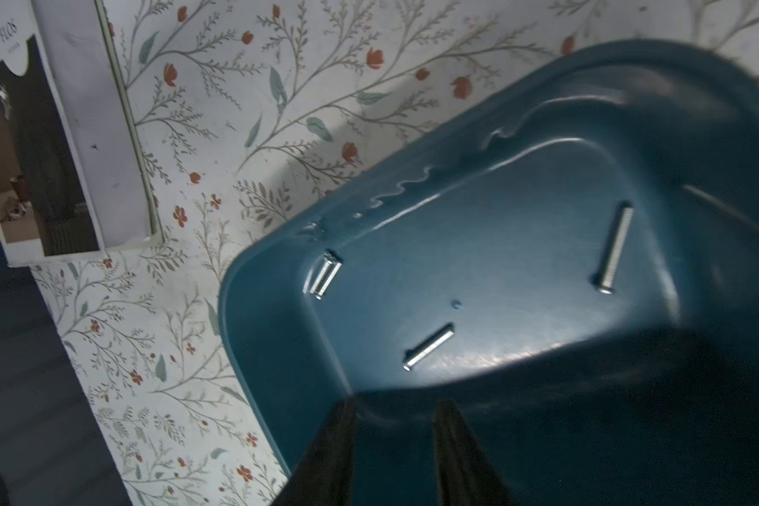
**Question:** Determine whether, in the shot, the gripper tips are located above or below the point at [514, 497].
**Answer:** above

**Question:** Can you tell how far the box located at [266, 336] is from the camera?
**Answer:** 18.5 centimetres

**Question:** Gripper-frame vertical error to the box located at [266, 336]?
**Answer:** down 4.0 centimetres

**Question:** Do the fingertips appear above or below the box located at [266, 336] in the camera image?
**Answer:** below

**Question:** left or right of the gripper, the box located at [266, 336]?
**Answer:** left

